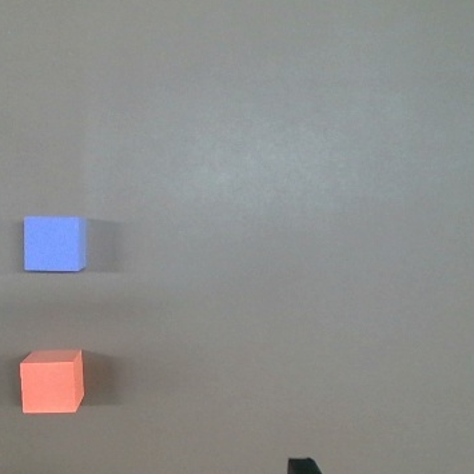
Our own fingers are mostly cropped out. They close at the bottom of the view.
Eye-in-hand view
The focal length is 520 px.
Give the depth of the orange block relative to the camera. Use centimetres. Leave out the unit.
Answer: 58.9
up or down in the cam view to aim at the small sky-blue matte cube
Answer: up
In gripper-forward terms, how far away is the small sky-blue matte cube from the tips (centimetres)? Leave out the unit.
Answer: 41.5
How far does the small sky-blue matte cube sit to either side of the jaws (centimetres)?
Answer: 11.1 to the left
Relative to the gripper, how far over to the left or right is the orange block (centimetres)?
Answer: 11.9 to the left
